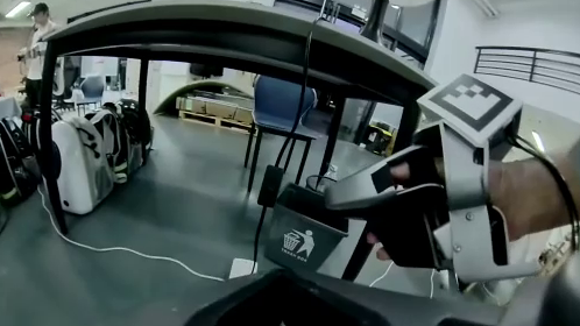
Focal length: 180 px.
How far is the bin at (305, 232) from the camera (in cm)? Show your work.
Physical size ≈ 22.3 cm
Edges: (273, 220), (338, 241)
Size in pixels = √((338 − 273)² + (241 − 220)²) = 68 px
Depth = focal length × physical size / size in pixels = 180 × 22.3 / 68 = 59.0 cm
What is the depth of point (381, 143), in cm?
344.4
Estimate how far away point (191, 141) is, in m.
1.561
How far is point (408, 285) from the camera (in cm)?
70.4
